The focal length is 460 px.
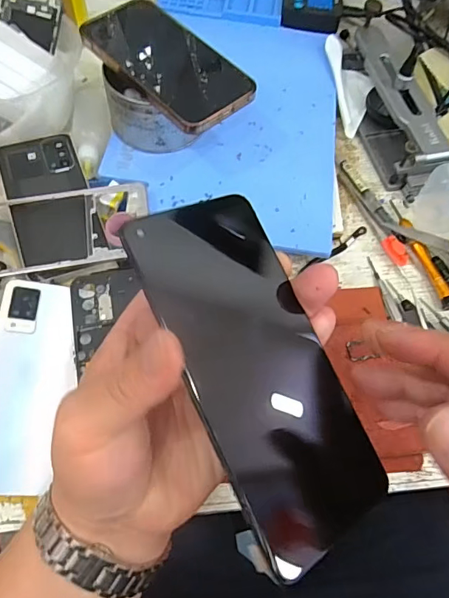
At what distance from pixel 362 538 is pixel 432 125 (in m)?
0.411

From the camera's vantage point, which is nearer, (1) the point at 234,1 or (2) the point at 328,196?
(2) the point at 328,196

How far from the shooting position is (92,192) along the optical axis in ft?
1.316

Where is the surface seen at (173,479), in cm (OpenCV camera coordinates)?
(-2.4, 8.6, 22.3)

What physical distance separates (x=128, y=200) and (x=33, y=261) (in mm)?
101

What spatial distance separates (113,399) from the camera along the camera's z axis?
186 millimetres

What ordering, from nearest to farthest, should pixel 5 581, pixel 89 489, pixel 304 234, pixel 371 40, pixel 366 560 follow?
pixel 89 489 → pixel 5 581 → pixel 304 234 → pixel 366 560 → pixel 371 40

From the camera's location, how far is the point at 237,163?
1.446 ft

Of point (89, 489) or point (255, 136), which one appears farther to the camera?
point (255, 136)

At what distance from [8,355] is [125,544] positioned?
0.586ft

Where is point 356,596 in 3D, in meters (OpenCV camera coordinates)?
(0.123, 0.277, 0.441)

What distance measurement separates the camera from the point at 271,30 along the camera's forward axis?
54.1 centimetres

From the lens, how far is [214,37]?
1.719 ft

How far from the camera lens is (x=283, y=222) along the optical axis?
0.413 m

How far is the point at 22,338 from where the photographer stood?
35.2cm

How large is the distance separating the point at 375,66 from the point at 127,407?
1.523 feet

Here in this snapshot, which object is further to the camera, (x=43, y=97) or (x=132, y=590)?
(x=43, y=97)

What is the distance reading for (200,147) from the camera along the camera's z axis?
0.445m

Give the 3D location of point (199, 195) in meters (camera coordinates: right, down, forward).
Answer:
(-0.023, -0.096, 0.422)

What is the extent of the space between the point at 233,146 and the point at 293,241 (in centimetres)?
12.2

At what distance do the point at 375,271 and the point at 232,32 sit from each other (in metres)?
0.339

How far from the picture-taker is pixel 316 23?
1.758ft

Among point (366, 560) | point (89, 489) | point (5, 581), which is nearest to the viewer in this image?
point (89, 489)
